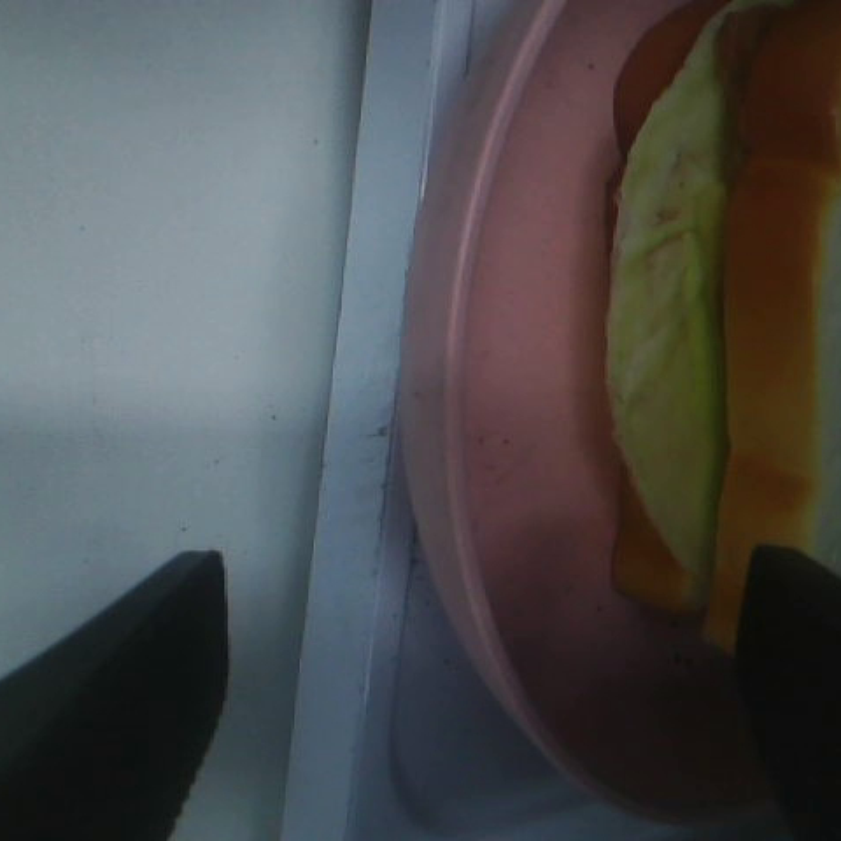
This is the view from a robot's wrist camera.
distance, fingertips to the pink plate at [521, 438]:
7.0 cm
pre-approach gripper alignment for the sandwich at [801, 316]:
right 6.1 cm, up 2.5 cm
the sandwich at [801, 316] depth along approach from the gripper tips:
5.9 cm
